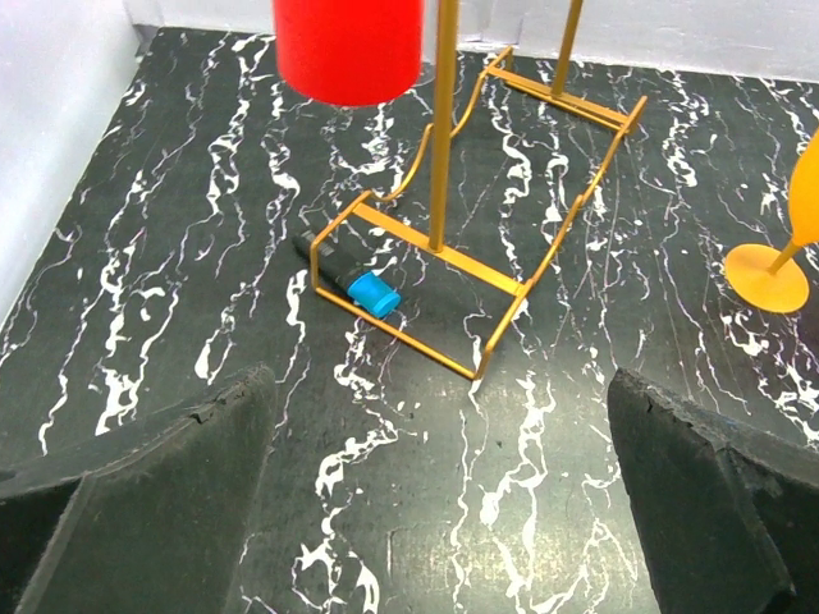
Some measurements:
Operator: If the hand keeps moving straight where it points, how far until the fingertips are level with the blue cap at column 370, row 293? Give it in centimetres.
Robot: Roughly 19.9 cm
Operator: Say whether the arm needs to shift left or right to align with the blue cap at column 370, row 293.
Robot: Left
